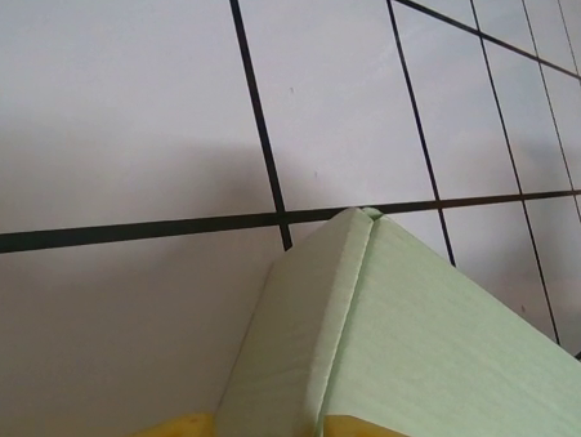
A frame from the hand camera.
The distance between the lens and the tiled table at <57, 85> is 4.6 in.
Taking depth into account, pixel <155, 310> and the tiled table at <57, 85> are 2.2 in apart.
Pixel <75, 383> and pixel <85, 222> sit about 1.4 in from each other.
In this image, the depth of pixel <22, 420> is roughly 3.7 in.
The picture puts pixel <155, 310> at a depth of 4.7 in.
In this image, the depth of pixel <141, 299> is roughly 4.6 in.
